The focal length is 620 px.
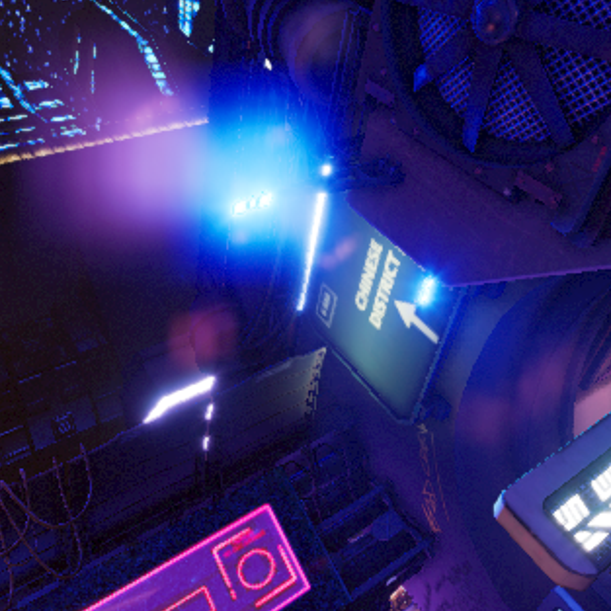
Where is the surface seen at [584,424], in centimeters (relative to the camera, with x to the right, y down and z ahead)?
(1000, 403, 2468)

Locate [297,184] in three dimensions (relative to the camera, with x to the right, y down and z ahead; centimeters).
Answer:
(-15, -204, 1019)

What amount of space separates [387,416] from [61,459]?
6854 centimetres

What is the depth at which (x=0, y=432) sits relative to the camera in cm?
7463

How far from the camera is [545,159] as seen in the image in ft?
25.8

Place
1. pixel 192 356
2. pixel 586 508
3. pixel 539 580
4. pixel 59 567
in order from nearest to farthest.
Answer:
pixel 586 508 < pixel 59 567 < pixel 539 580 < pixel 192 356

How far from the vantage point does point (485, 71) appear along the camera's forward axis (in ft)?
25.9

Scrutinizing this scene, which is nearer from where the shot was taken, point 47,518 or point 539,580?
point 47,518

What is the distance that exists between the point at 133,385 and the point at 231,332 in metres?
29.5

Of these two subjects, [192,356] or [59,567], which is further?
[192,356]

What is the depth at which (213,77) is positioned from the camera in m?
48.3

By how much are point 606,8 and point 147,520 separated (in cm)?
1832

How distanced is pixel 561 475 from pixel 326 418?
17.8 metres

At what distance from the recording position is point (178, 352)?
57095 millimetres

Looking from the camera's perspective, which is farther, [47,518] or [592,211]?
[47,518]

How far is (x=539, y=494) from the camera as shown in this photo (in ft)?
20.5

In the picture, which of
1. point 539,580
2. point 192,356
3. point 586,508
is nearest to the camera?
point 586,508

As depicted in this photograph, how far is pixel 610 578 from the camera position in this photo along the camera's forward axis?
22310 mm

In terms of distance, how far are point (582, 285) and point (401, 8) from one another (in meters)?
11.5

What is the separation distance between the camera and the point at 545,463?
6.52 metres

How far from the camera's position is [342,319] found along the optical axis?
2193cm

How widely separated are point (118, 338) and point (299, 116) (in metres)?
66.8

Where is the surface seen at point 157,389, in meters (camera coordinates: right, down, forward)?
(-12.68, 6.70, 53.97)
